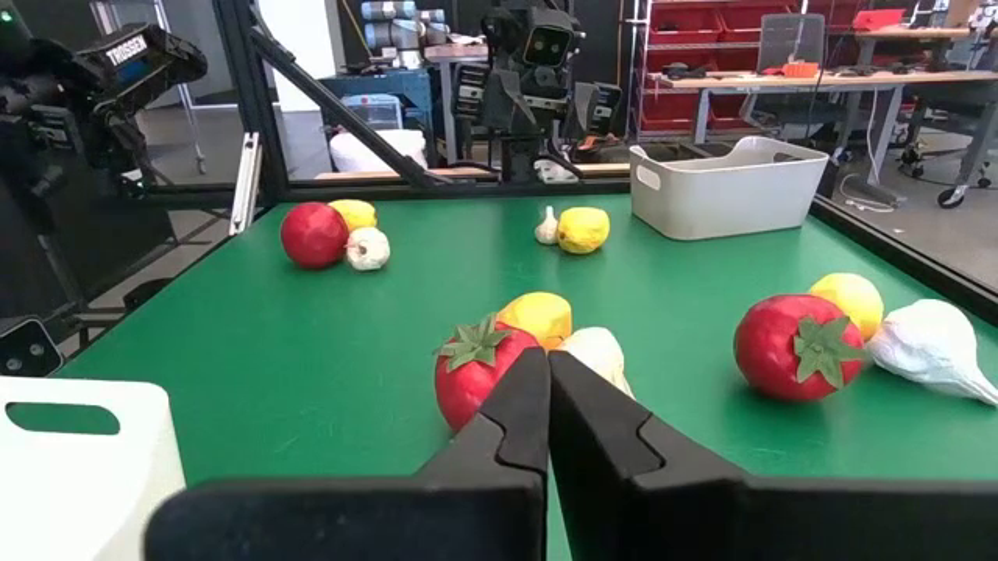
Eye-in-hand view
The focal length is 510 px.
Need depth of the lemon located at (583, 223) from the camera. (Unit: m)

I'd estimate 0.523 m.

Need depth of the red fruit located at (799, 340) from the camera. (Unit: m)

I'd estimate 0.289 m.

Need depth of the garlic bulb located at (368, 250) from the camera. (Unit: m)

I'd estimate 0.501 m.

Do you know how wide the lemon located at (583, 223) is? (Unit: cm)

About 5.4 cm, judging by the image.

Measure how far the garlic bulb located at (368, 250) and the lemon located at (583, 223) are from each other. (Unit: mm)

approx 220 mm

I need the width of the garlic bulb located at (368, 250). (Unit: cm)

roughly 4.1 cm

